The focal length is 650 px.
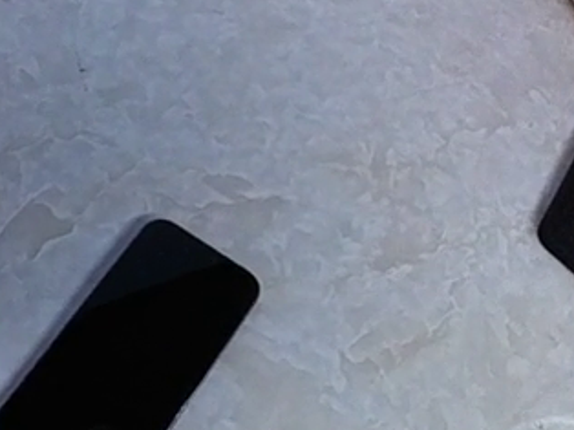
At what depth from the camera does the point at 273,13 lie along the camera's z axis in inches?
17.40

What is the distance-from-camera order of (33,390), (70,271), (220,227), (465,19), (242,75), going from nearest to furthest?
1. (33,390)
2. (70,271)
3. (220,227)
4. (242,75)
5. (465,19)

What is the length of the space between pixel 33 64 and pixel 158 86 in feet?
0.26

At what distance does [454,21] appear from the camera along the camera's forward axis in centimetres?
49.1

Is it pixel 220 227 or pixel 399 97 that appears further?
pixel 399 97

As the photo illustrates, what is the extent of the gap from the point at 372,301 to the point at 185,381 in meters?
0.11

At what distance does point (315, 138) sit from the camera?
0.40 meters

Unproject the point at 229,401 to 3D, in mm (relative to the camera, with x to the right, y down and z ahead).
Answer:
(-27, 93, 312)

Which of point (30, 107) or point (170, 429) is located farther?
point (30, 107)

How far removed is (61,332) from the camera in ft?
0.99

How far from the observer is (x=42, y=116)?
14.09 inches

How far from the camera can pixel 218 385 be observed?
0.32m

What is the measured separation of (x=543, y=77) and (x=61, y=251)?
0.39m

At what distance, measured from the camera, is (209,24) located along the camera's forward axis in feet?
1.39

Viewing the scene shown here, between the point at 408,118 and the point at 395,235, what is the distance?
0.298ft

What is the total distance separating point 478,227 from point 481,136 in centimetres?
7.4

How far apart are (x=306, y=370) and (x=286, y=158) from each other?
0.13 meters

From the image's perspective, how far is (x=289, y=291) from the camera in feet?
1.14

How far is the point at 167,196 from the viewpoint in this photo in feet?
1.17

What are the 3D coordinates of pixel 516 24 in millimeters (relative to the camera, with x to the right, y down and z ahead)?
(198, -158, 512)

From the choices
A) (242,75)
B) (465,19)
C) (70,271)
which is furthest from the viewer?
(465,19)

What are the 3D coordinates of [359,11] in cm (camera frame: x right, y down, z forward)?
(5.6, -15.0, 46.6)

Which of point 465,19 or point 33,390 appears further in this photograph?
point 465,19
